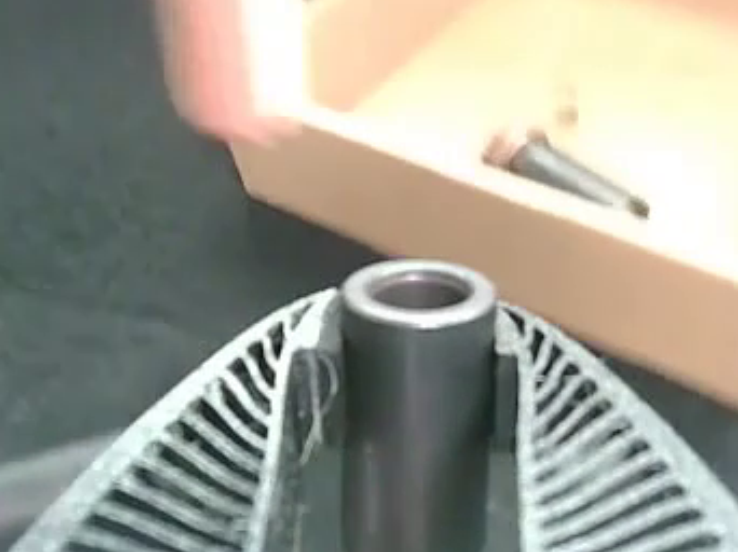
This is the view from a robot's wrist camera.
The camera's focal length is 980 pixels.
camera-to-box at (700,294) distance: 20.0 centimetres
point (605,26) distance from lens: 33.2 centimetres
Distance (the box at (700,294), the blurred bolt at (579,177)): 6.4 centimetres
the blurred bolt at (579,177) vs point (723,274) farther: the blurred bolt at (579,177)
